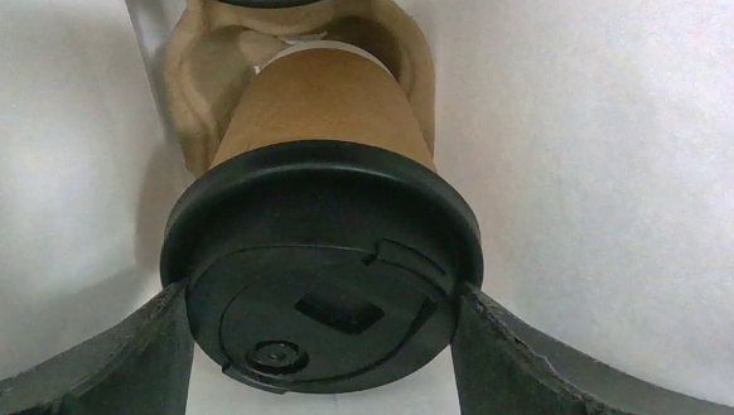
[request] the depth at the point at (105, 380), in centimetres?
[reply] Approximately 7.9 centimetres.
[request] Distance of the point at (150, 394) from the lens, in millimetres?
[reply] Around 98 millimetres.
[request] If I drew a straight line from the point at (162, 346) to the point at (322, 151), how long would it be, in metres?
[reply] Around 0.055 metres.
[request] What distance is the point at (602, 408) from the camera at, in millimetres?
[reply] That's 68 millimetres.
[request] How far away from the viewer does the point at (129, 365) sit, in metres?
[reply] Depth: 0.088 metres.
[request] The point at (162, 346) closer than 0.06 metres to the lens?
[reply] No
